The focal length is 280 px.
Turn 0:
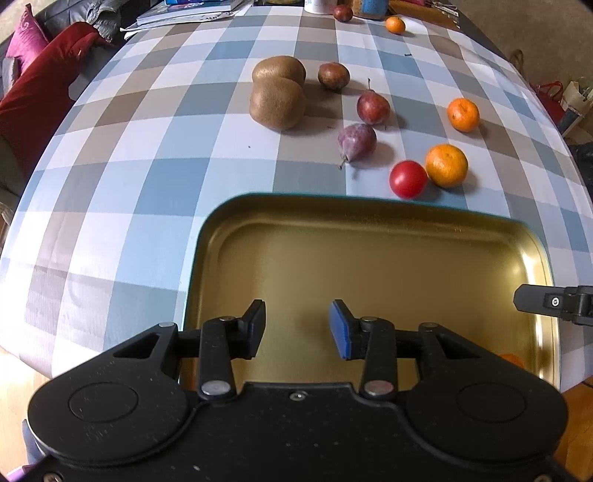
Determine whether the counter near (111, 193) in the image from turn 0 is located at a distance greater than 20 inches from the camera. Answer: No.
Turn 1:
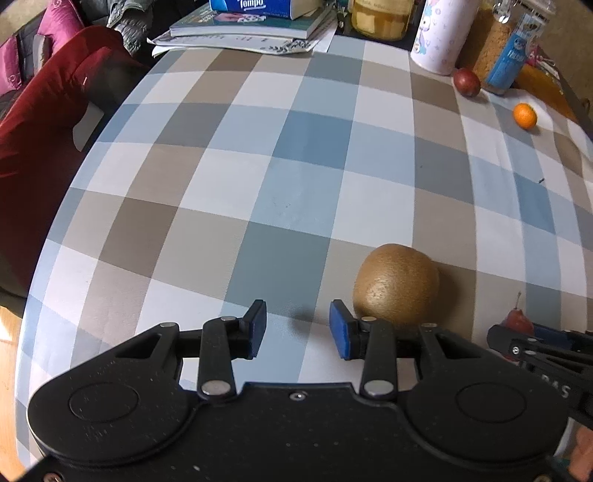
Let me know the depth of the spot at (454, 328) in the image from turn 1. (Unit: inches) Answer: 7.1 inches.
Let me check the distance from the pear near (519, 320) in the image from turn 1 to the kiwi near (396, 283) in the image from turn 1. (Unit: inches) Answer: 4.5 inches.
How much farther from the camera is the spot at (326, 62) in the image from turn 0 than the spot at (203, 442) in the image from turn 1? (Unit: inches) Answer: 11.1 inches.
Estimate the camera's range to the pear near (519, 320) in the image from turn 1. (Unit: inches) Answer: 6.0 inches.
